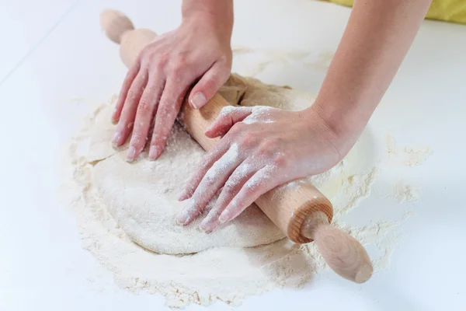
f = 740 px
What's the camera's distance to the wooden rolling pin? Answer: Approximately 719 millimetres
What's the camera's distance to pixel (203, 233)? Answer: Approximately 763 millimetres
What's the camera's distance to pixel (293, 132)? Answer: Approximately 735 millimetres
